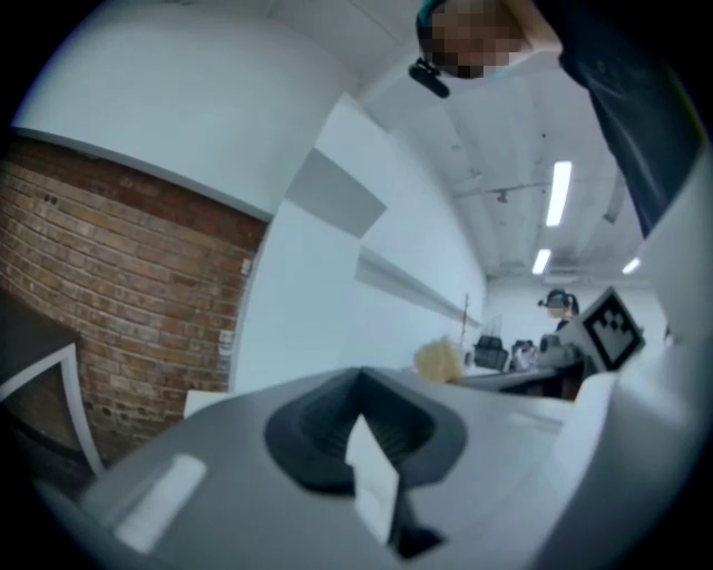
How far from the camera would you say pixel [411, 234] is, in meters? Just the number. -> 1.228
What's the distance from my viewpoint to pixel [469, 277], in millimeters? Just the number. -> 2571
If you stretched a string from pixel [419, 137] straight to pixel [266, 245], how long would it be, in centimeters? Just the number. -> 204.4
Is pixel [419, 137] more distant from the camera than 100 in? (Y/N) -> N
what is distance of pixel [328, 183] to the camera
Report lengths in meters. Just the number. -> 0.564
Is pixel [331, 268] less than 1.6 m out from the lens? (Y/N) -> Y
